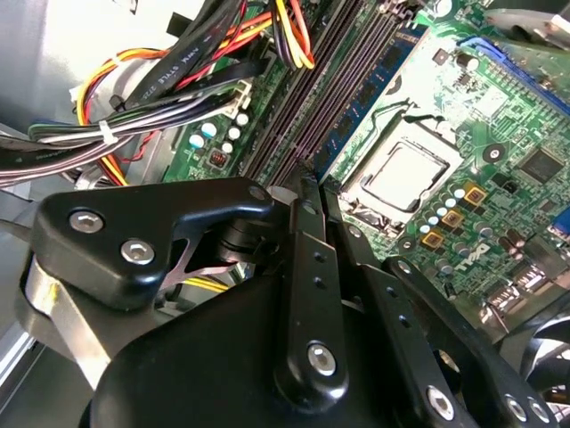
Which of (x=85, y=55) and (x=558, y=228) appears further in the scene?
(x=558, y=228)

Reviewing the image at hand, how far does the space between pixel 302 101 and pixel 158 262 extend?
0.424ft

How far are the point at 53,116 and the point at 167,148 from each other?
72 millimetres

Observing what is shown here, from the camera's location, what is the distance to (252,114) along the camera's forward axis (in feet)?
0.58

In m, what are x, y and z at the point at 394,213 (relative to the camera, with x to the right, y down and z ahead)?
(0.067, 0.001, 0.212)

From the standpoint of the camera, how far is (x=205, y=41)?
111 mm

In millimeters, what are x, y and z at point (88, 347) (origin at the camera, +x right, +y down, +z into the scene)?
(-36, 25, 65)

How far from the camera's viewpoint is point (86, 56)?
19.2 cm

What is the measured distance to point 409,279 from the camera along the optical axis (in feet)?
0.37

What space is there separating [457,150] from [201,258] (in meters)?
0.15

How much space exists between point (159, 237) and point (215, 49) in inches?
2.98

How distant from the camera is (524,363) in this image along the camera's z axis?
19.4 centimetres

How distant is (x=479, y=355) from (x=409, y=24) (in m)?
0.14

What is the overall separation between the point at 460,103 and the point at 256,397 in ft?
0.59

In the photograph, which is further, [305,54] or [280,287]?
[305,54]

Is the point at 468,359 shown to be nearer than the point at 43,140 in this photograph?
Yes

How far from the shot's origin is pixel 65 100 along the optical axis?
0.667 ft

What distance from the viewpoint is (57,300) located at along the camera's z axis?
2.75 inches

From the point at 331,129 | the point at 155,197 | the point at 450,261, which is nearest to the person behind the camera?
the point at 155,197

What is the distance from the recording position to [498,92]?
0.18 meters

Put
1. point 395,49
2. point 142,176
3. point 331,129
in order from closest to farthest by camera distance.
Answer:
point 395,49, point 331,129, point 142,176

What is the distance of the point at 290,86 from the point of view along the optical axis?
17.2cm

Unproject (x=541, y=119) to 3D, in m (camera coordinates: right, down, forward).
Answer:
(0.137, -0.049, 0.186)
